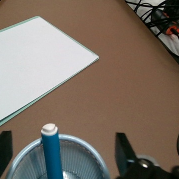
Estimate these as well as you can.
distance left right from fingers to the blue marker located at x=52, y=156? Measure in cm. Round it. left by 1cm
